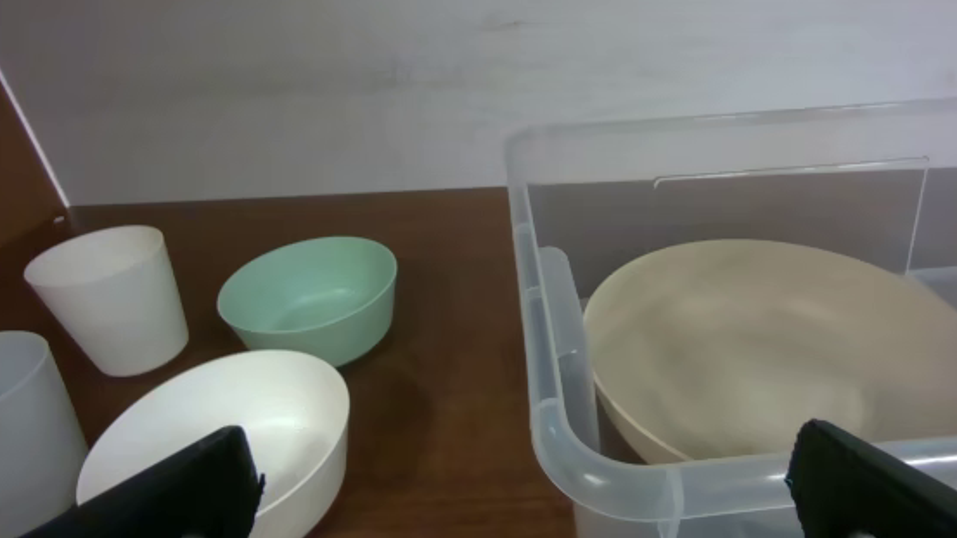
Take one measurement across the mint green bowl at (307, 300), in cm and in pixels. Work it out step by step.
Actual span ≈ 11.6 cm
Opposite edges: (223, 290), (391, 306)
Apparent span = √((391 − 223)² + (306 − 290)²) = 169 px
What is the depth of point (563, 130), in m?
0.35
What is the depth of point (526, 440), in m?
0.31
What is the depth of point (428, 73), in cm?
57.5
